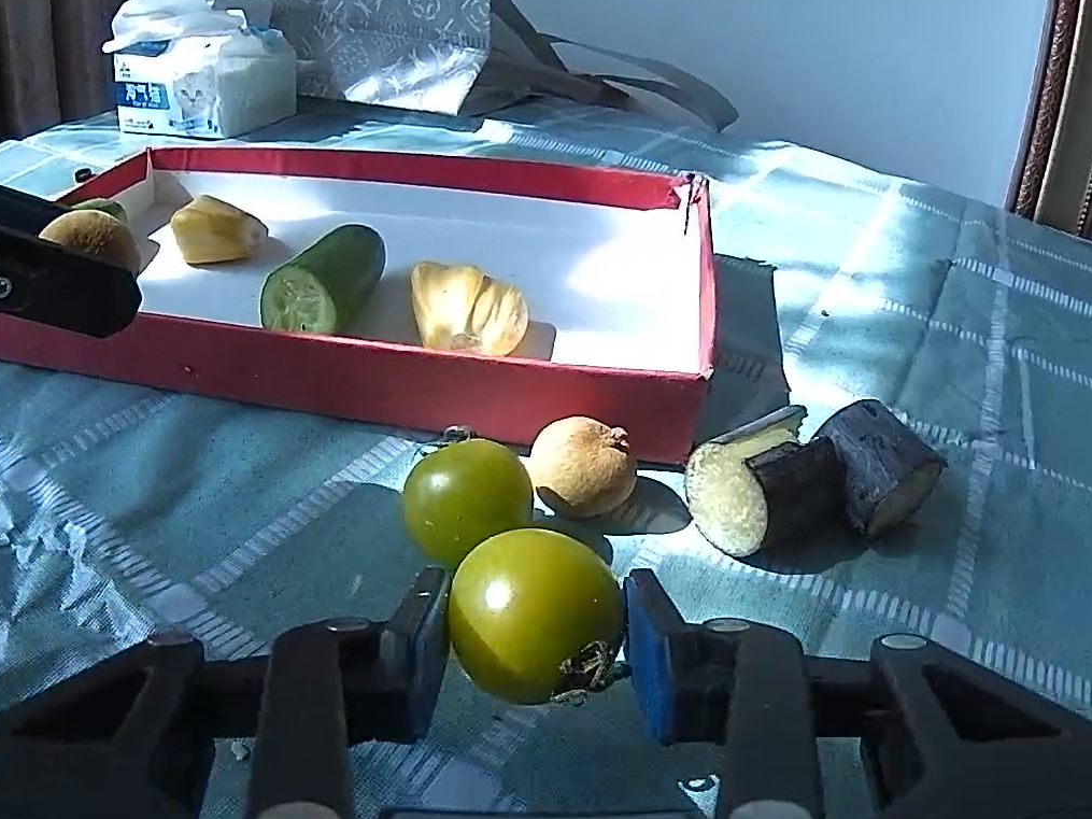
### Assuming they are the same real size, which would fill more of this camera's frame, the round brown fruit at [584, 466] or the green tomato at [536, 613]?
the green tomato

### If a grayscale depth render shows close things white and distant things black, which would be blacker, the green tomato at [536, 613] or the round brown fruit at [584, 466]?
the round brown fruit

